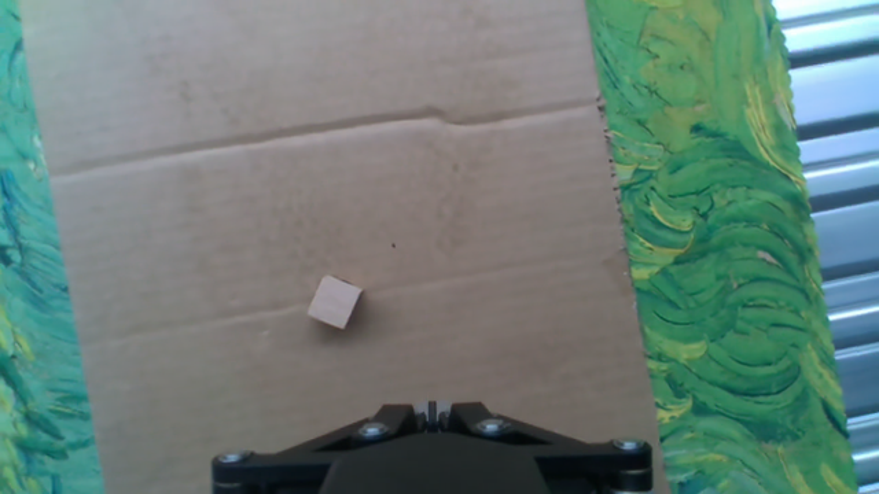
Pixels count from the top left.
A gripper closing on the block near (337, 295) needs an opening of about 1.9 centimeters.
